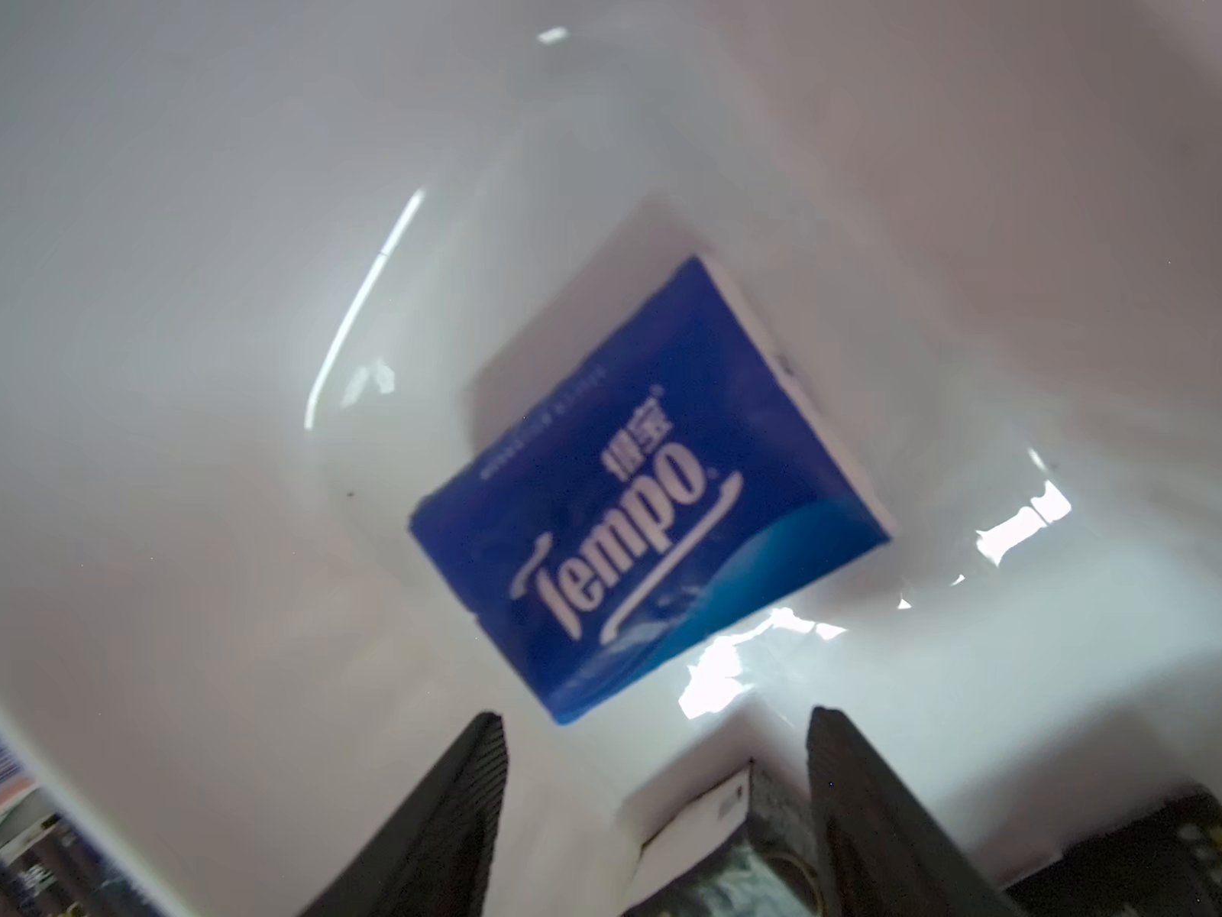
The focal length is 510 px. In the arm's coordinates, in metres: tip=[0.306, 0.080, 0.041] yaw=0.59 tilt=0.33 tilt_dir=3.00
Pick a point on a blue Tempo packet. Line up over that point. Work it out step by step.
Blue Tempo packet: at (650, 492)
Where the gripper would land: (690, 643)
Offset right in the picture ~ -0.002 m
Offset up in the picture ~ 0.045 m
Picture right, in the arm's axes = (cos(yaw), sin(yaw)) = (cos(0.59), sin(0.59)) = (0.831, 0.556)
Picture up, in the arm's axes = (-sin(yaw), cos(yaw)) = (-0.556, 0.831)
Move = offset right * picture right + offset up * picture up = -0.002 * (0.831, 0.556) + 0.045 * (-0.556, 0.831) = (-0.027, 0.036) m
New position = tip + move = (0.306, 0.080) + (-0.027, 0.036) = (0.279, 0.116) m
Distance to move = sqrt((-0.027)**2 + 0.036**2) = 0.045 m
Lined up before the move (within 0.02 m)? 0.045 >= 0.02, so no
